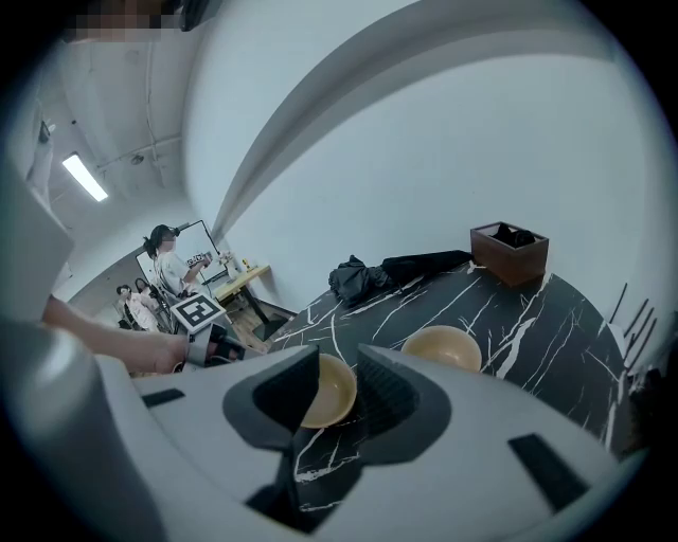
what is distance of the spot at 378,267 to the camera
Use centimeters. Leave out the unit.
51.0
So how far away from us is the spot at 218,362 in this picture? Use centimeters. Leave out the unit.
16.9
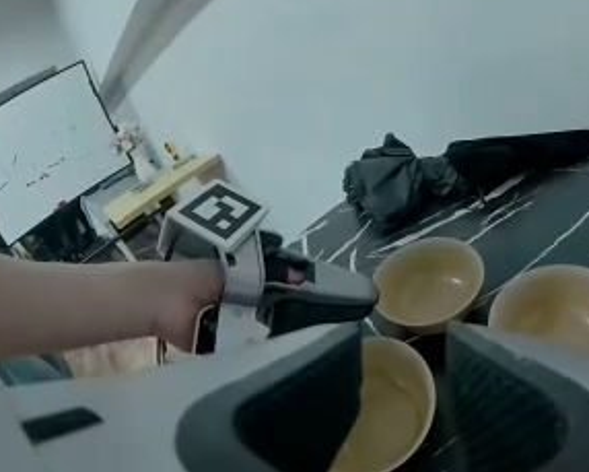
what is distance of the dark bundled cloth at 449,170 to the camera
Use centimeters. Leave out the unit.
43.5
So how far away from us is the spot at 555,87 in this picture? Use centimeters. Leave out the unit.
38.3
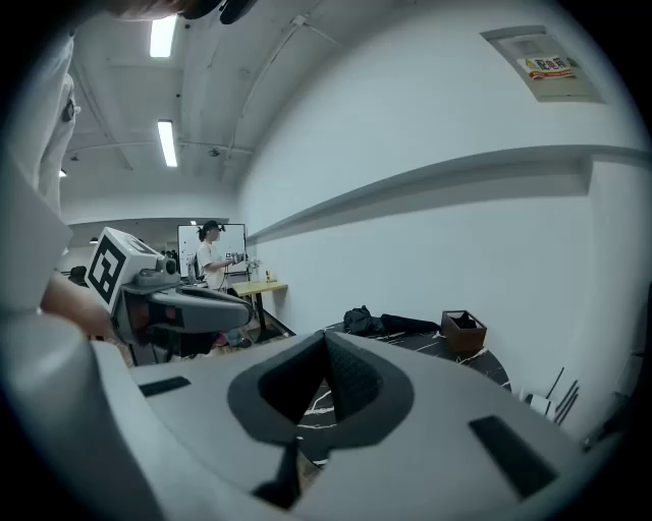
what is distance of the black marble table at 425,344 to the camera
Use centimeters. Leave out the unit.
53.1
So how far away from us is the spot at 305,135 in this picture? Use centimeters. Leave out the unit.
122.8
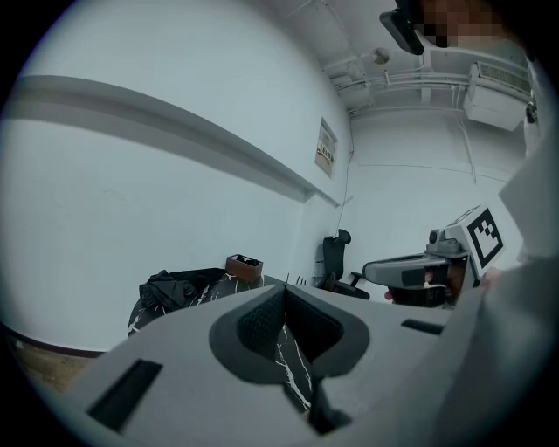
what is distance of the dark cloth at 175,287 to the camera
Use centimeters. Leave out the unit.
37.9
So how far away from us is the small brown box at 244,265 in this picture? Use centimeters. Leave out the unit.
73.3
